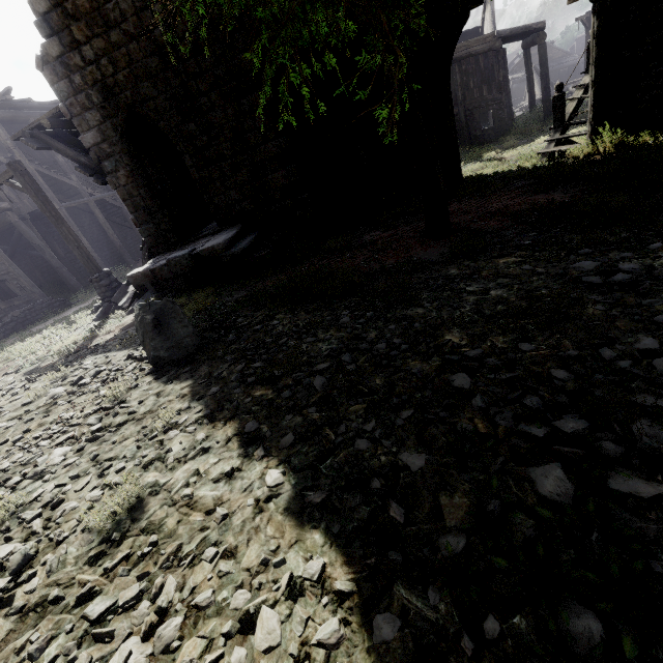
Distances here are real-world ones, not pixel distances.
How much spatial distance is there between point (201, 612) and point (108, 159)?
42.0 ft

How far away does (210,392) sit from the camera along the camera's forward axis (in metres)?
3.88

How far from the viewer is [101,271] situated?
1119 cm

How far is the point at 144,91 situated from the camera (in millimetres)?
9438

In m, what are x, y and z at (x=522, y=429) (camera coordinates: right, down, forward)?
(1.27, 0.65, 2.20)

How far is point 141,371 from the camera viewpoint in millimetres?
5102

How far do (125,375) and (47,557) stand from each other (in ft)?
9.73

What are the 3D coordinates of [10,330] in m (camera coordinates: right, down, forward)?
(-13.07, -0.02, 13.52)

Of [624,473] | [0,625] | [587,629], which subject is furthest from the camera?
[0,625]

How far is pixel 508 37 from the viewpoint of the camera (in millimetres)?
18469

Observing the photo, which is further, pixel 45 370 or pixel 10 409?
pixel 45 370

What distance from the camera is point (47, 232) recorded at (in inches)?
823

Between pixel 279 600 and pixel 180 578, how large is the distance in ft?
2.26

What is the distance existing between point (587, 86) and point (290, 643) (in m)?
17.4

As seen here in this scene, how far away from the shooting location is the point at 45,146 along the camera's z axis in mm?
10625

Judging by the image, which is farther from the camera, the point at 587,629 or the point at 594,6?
the point at 594,6

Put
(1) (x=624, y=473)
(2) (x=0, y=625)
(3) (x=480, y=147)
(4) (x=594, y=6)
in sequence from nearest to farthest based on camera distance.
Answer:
(1) (x=624, y=473) → (2) (x=0, y=625) → (4) (x=594, y=6) → (3) (x=480, y=147)

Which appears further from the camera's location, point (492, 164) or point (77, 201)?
point (77, 201)

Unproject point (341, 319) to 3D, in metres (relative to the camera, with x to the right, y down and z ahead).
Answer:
(0.14, -0.17, 4.61)

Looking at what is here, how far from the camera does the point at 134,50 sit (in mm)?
8953

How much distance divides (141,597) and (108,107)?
491 inches

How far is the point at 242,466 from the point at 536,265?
4346 millimetres

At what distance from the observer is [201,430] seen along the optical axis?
3291 millimetres
